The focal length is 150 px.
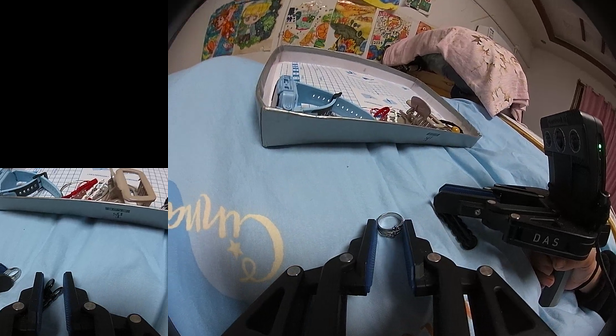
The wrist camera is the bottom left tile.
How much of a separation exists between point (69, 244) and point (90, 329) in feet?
0.303

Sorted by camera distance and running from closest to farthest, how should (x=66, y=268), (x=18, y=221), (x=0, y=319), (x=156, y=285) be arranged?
1. (x=0, y=319)
2. (x=156, y=285)
3. (x=66, y=268)
4. (x=18, y=221)

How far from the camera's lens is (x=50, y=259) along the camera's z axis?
14.0 cm

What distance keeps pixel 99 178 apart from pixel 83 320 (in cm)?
18.8

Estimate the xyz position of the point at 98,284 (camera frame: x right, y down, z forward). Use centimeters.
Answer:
(1.2, 2.5, 11.7)

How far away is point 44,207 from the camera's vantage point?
0.166 m

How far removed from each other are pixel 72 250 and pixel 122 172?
0.104 meters

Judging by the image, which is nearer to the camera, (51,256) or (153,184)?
(51,256)

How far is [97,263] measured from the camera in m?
0.132

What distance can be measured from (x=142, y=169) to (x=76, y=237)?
0.550ft

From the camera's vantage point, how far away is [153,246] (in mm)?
137

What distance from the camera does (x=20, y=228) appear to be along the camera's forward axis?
0.556 ft

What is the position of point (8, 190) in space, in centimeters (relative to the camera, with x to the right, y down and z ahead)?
(-9.6, -8.0, 16.9)

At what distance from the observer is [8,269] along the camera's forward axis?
0.134m

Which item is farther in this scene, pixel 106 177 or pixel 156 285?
pixel 106 177

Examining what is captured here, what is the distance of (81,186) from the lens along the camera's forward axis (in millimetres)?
183

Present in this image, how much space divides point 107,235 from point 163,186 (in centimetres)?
12.4

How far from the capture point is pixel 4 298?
117mm

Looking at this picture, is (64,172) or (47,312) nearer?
(47,312)

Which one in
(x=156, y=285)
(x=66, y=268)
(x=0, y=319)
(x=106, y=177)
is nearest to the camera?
(x=0, y=319)

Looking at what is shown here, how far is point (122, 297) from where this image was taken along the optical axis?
0.106 meters

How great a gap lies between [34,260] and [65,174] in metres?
0.149

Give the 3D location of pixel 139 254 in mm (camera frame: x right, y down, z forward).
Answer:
(51, 3, 133)
